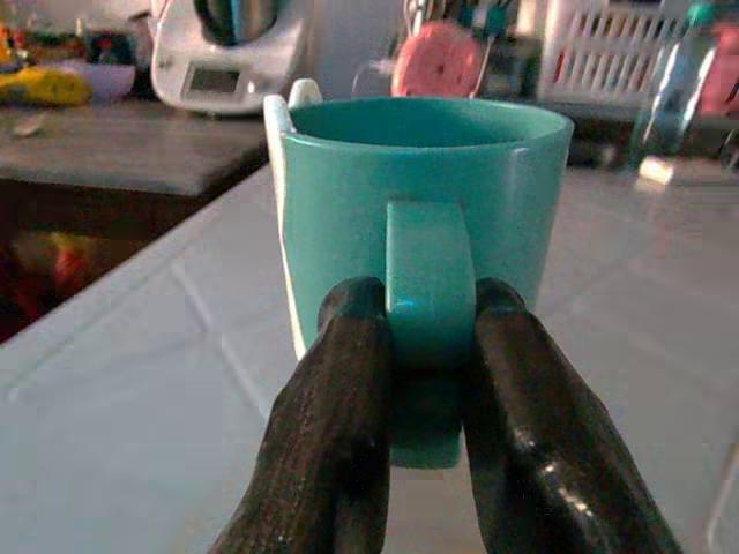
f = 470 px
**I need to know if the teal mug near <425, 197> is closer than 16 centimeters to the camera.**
yep

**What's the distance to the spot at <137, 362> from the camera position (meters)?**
about 0.225 meters

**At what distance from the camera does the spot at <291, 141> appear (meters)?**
about 0.109 meters

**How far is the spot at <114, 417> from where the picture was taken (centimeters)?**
about 19.2 centimeters

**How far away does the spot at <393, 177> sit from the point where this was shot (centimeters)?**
about 9.7 centimeters

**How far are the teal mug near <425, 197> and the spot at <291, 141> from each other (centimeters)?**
about 3.5 centimeters

